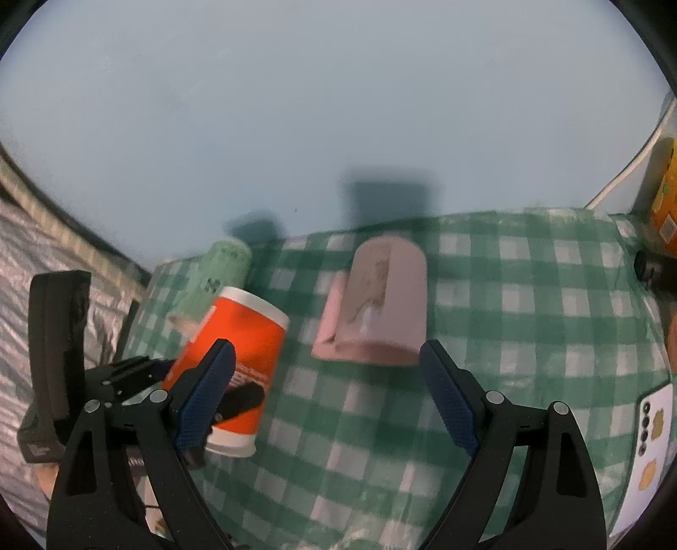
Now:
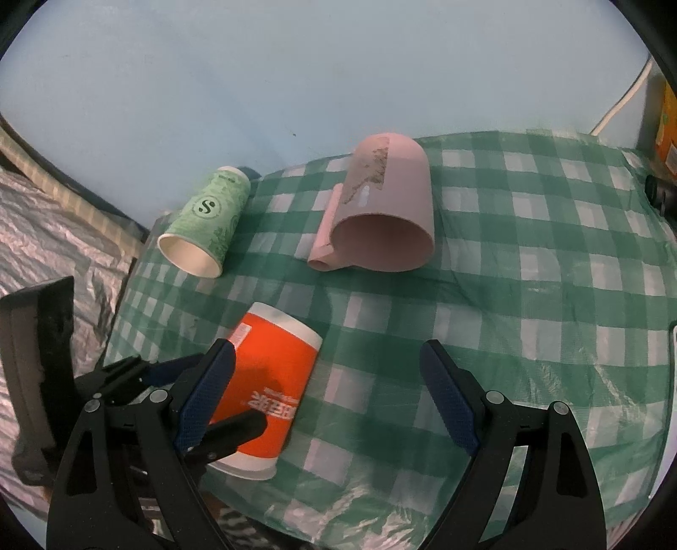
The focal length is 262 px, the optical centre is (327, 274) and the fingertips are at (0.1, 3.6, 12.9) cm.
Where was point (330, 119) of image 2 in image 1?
[332, 199]
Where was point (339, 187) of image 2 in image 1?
[341, 276]
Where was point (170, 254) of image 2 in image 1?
[177, 324]
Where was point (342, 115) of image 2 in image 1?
[344, 197]
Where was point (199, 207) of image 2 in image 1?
[205, 286]
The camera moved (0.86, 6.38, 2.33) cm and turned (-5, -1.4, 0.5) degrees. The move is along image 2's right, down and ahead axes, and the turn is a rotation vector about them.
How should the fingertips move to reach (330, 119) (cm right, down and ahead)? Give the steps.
Match in image 1: (332, 199)
Lens distortion: too large to triangulate
Depth by eye: about 25.6 cm
Right of the camera: about 0.3 cm
Down from the camera: about -17.4 cm
Offset = (right, down, depth) - fingertips = (0.3, -17.4, 25.6) - (0.1, 3.6, 12.9) = (0.2, -21.0, 12.7) cm
Would the fingertips close on that exact spot? no
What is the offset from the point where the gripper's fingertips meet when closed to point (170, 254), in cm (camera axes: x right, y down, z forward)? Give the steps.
Match in image 1: (177, 324)
Lens distortion: too large to triangulate
Depth by eye: about 28.0 cm
Right of the camera: about -19.4 cm
Down from the camera: about -2.5 cm
Offset = (right, down, depth) - fingertips = (-19.4, -2.5, 28.0) - (0.1, 3.6, 12.9) = (-19.5, -6.1, 15.1) cm
Would the fingertips close on that exact spot? no
